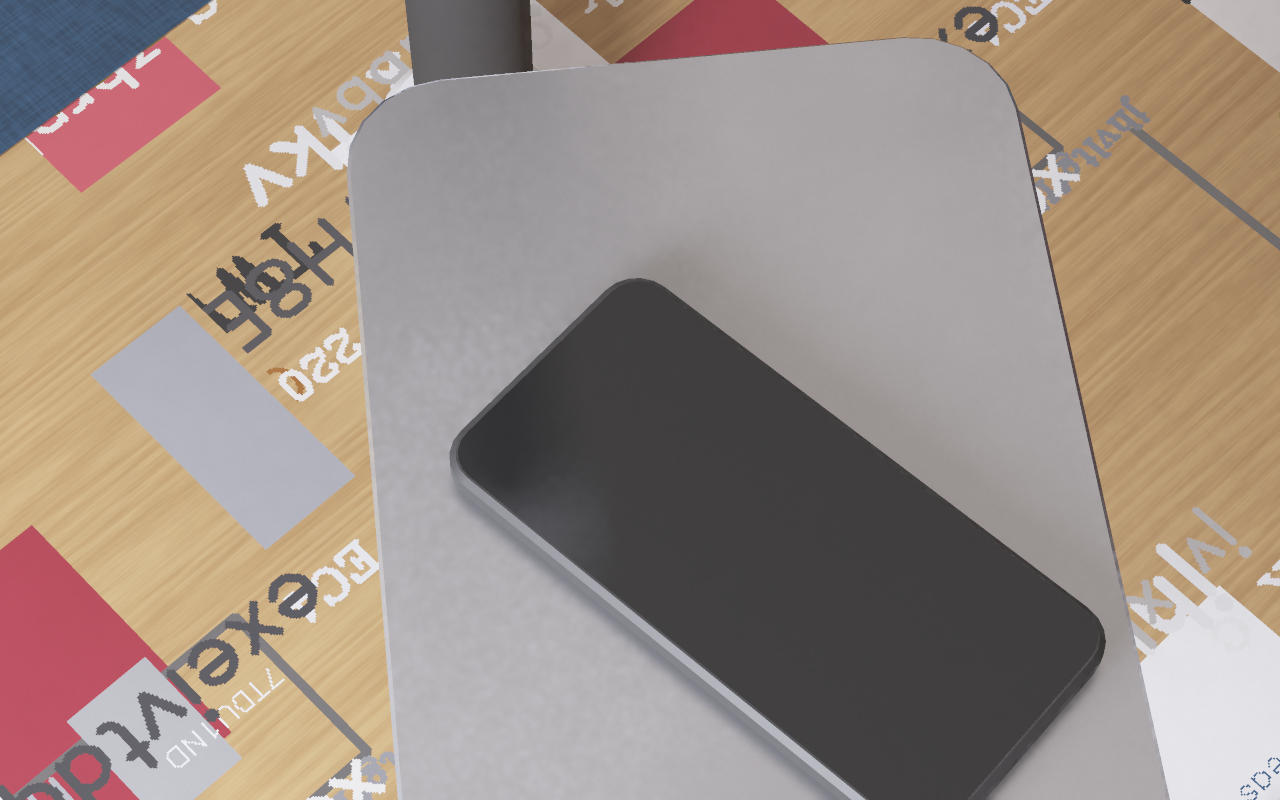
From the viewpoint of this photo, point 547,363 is 65 cm away.
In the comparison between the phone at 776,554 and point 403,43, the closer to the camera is the phone at 776,554.
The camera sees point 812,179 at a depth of 69 cm.
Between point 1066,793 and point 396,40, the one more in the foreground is point 1066,793.
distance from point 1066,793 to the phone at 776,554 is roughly 8 cm
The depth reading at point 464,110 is 69 cm.
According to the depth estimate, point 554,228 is 68 cm from the camera.
